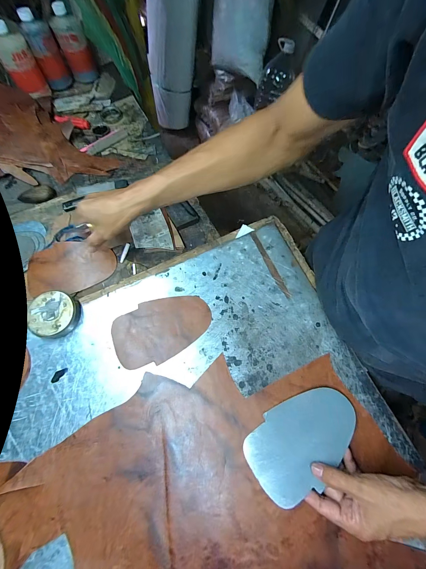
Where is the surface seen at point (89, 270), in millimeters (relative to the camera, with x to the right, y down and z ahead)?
(-238, -26, 468)

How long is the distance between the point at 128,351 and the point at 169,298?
0.11m

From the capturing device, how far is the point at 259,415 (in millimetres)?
365

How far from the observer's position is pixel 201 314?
419 millimetres

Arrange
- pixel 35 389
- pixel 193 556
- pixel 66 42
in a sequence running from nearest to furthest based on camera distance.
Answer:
pixel 193 556 → pixel 35 389 → pixel 66 42

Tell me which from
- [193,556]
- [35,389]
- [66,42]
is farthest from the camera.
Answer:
[66,42]

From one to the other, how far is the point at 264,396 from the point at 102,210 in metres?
0.37

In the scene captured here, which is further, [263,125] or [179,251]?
[179,251]

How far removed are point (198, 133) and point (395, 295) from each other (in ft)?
6.52

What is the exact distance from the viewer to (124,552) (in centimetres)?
30.6

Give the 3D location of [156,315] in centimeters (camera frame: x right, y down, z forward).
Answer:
(-9.7, 5.3, 41.7)

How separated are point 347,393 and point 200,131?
1.95 m

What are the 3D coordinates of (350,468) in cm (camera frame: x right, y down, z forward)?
(18.3, 24.4, 32.3)

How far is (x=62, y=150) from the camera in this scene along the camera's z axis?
58.9cm

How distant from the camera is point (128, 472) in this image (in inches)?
13.21

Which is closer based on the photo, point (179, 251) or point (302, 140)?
point (302, 140)

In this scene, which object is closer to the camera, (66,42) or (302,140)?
(302,140)

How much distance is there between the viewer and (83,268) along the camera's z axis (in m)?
0.47

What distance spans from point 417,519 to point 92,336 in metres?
0.47

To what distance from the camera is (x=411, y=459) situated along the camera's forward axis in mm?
345

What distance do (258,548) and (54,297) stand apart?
0.46 m

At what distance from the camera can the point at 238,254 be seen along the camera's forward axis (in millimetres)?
450

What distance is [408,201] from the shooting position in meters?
0.20
